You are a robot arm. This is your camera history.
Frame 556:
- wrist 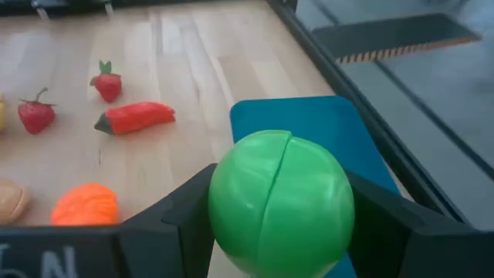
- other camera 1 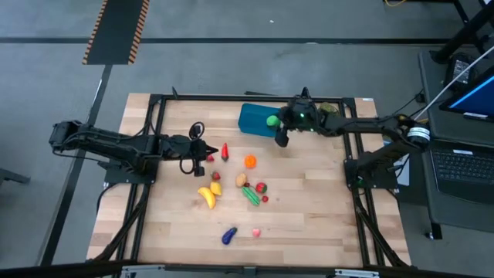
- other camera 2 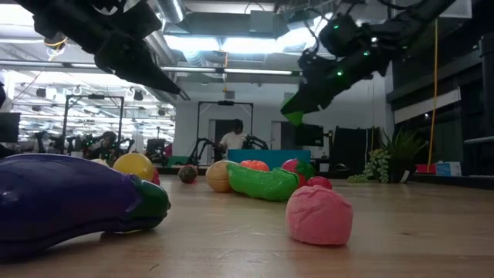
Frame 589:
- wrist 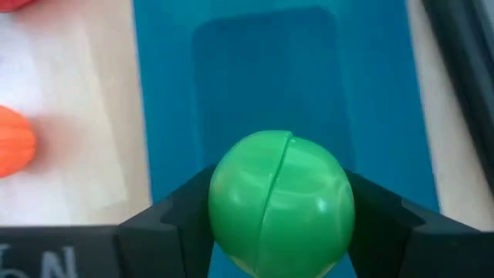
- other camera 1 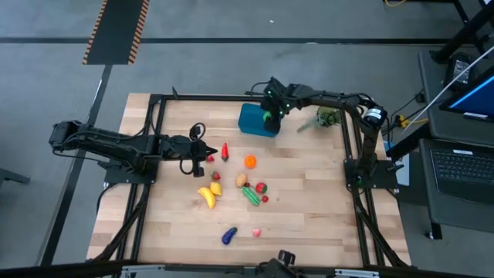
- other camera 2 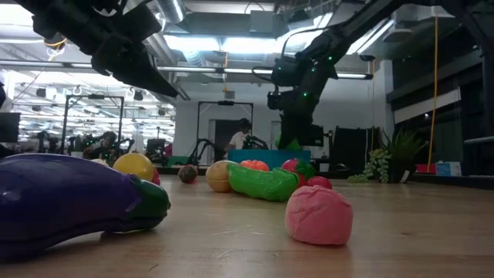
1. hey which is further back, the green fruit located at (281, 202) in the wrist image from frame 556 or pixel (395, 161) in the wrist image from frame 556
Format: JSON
{"result": "pixel (395, 161) in the wrist image from frame 556"}
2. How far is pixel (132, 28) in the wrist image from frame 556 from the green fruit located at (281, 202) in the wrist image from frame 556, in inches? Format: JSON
{"result_in": 18.7}
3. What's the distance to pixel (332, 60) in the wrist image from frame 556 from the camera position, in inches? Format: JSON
{"result_in": 15.5}
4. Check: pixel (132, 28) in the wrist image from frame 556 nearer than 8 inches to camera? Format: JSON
{"result": false}
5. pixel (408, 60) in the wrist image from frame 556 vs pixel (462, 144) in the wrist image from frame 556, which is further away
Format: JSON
{"result": "pixel (408, 60) in the wrist image from frame 556"}
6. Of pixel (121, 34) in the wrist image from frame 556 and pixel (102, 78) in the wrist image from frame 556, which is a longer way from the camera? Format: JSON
{"result": "pixel (121, 34) in the wrist image from frame 556"}
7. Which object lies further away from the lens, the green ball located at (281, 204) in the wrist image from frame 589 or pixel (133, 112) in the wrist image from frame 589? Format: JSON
{"result": "pixel (133, 112) in the wrist image from frame 589"}
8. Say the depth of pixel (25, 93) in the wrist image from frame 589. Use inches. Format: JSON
{"result_in": 7.5}
